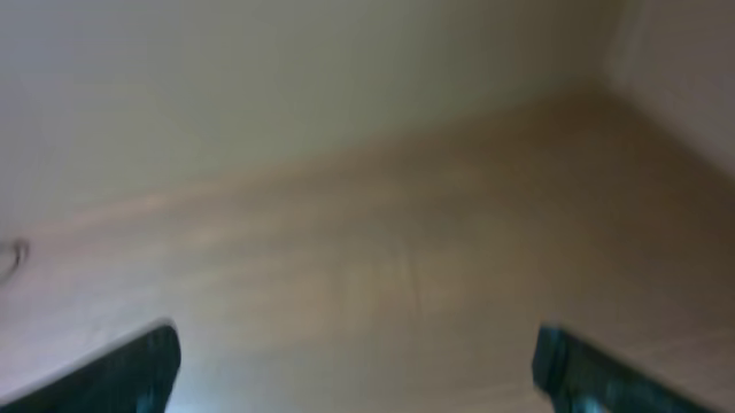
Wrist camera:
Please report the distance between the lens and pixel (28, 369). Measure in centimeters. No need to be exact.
49 cm
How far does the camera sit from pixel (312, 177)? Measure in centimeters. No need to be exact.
68 cm
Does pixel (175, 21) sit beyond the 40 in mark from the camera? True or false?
false
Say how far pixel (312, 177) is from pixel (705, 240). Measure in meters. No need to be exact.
0.58 m
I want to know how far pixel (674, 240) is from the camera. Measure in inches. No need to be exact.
19 in
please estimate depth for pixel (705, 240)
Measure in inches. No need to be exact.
19 in
